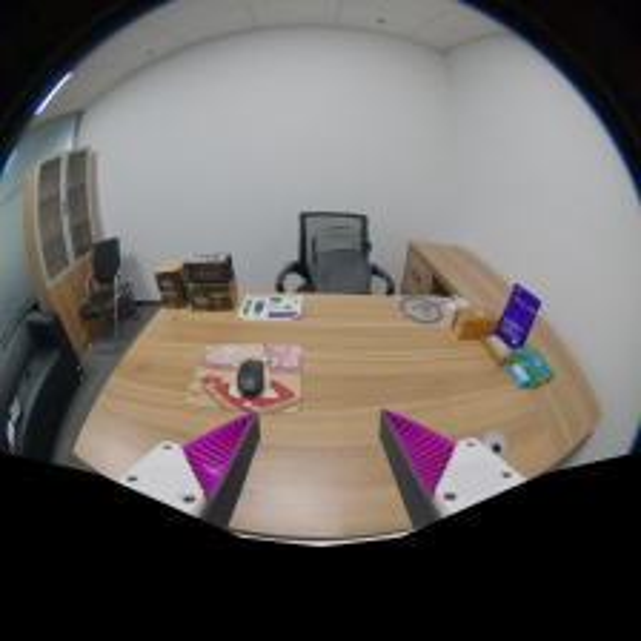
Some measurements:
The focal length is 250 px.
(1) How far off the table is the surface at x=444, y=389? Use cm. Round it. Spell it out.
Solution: Zero centimetres.
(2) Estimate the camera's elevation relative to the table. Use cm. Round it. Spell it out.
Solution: Forty-three centimetres.
